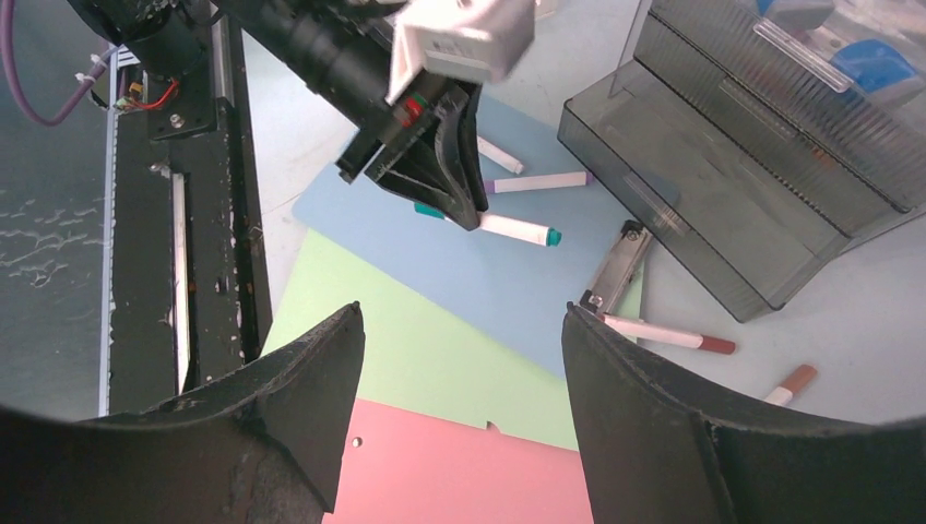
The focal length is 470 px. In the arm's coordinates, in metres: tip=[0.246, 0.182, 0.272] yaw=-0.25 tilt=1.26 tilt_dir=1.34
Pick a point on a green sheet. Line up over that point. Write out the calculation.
Green sheet: pixel (441, 371)
Going straight down, the gripper lands at: (477, 392)
Gap right in the picture ≈ -0.029 m
Gap up in the picture ≈ 0.016 m
Picture right, in the arm's axes = (cos(yaw), sin(yaw)) = (cos(-0.25), sin(-0.25)) = (0.969, -0.247)
Picture up, in the arm's axes = (-sin(yaw), cos(yaw)) = (0.247, 0.969)
Move = gap right × picture right + gap up × picture up = -0.029 × (0.969, -0.247) + 0.016 × (0.247, 0.969) = (-0.024, 0.023) m
New position = tip + move = (0.246, 0.182) + (-0.024, 0.023) = (0.222, 0.205) m
Distance to move = √((-0.024)² + 0.023²) = 0.033 m
Lined up already (within 0.02 m)? 0.033 ≥ 0.02, so no
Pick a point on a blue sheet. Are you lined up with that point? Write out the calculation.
Blue sheet: pixel (502, 281)
Going straight down, the gripper lands at: (477, 392)
Gap right in the picture ≈ 0.023 m
Gap up in the picture ≈ 0.095 m
Picture right, in the arm's axes = (cos(yaw), sin(yaw)) = (cos(-0.25), sin(-0.25)) = (0.969, -0.247)
Picture up, in the arm's axes = (-sin(yaw), cos(yaw)) = (0.247, 0.969)
Move = gap right × picture right + gap up × picture up = 0.023 × (0.969, -0.247) + 0.095 × (0.247, 0.969) = (0.046, 0.086) m
New position = tip + move = (0.246, 0.182) + (0.046, 0.086) = (0.292, 0.268) m
Distance to move = √(0.046² + 0.086²) = 0.098 m
Lined up (within 0.02 m)? 0.098 ≥ 0.02, so no
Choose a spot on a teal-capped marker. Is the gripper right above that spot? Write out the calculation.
Teal-capped marker: pixel (542, 235)
Going straight down, the gripper lands at: (477, 392)
Gap right in the picture ≈ 0.046 m
Gap up in the picture ≈ 0.091 m
Picture right, in the arm's axes = (cos(yaw), sin(yaw)) = (cos(-0.25), sin(-0.25)) = (0.969, -0.247)
Picture up, in the arm's axes = (-sin(yaw), cos(yaw)) = (0.247, 0.969)
Move = gap right × picture right + gap up × picture up = 0.046 × (0.969, -0.247) + 0.091 × (0.247, 0.969) = (0.067, 0.077) m
New position = tip + move = (0.246, 0.182) + (0.067, 0.077) = (0.313, 0.259) m
Distance to move = √(0.067² + 0.077²) = 0.102 m
Lined up (within 0.02 m)? 0.102 ≥ 0.02, so no
